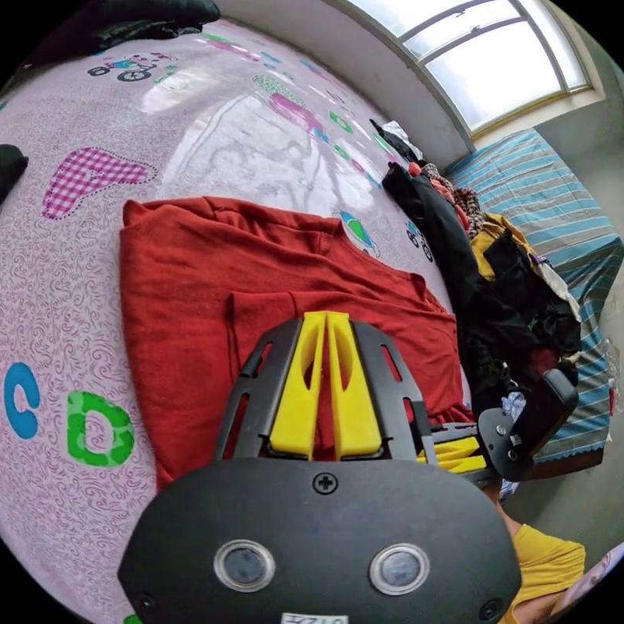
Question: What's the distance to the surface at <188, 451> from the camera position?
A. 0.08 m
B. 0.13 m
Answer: B

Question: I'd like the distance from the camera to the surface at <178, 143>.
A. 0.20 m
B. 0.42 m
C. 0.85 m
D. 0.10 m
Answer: A

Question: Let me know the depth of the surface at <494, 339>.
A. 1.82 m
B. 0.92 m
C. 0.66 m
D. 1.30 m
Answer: C

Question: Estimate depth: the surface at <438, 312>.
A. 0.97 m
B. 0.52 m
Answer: B

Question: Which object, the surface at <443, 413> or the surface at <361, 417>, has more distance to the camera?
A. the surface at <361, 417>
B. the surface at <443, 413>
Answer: B

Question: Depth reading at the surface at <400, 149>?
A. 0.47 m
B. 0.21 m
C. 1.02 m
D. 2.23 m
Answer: C

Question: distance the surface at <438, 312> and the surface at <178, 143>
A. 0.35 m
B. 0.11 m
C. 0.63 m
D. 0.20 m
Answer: C

